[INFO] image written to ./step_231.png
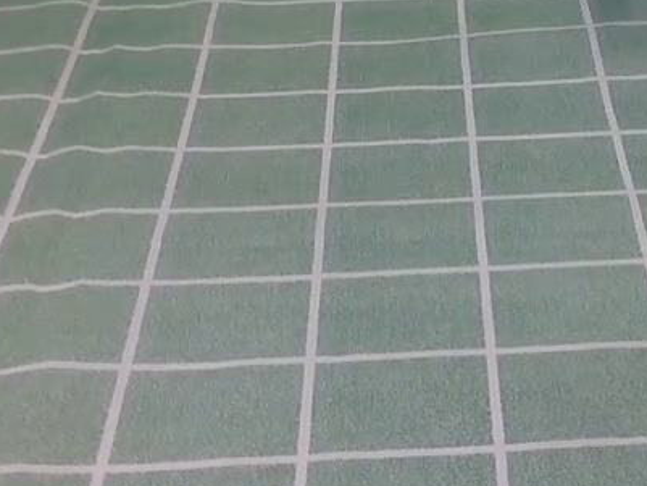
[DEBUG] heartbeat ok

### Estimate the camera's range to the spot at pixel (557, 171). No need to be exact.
460 millimeters

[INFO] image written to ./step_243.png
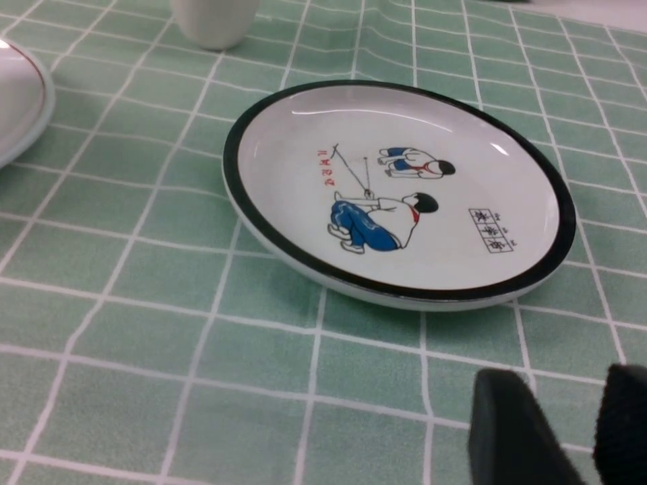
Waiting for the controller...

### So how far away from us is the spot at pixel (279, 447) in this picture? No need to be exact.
228 millimeters

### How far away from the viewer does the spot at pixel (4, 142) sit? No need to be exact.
313 millimeters

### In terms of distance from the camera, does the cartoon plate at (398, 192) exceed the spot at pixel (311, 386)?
yes

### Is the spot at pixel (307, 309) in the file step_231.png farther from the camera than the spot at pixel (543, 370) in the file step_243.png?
yes

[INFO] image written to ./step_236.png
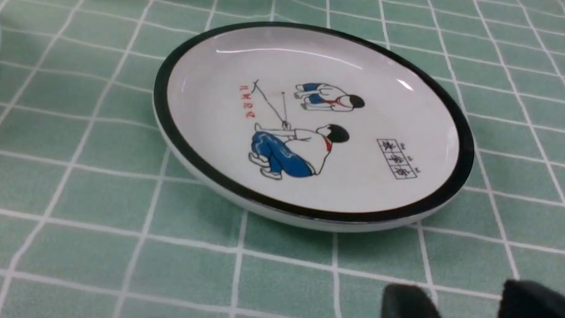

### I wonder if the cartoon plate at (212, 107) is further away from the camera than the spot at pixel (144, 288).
yes

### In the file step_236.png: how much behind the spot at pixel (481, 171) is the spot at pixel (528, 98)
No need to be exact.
77 millimeters

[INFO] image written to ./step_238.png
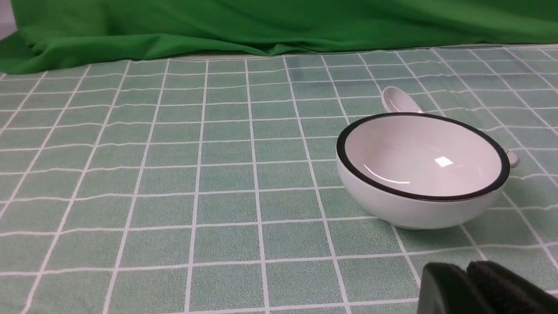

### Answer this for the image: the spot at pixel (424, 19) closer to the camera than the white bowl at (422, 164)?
no

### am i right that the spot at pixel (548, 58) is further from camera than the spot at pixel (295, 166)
yes

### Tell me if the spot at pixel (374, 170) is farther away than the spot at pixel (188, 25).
no

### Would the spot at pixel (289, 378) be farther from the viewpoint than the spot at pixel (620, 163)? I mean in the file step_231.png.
no

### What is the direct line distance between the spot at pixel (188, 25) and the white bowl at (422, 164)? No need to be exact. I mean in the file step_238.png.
371 millimeters

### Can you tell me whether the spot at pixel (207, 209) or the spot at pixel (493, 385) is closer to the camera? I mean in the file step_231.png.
the spot at pixel (493, 385)

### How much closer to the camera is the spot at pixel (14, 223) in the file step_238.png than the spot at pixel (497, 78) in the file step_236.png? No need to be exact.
93 millimeters

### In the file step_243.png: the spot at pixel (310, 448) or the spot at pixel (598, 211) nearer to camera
the spot at pixel (310, 448)

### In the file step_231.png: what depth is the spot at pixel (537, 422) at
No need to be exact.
357 millimeters

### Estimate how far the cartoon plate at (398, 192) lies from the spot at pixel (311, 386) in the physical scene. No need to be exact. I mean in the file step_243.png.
140 millimeters

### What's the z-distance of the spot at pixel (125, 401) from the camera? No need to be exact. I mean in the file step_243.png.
234 millimeters

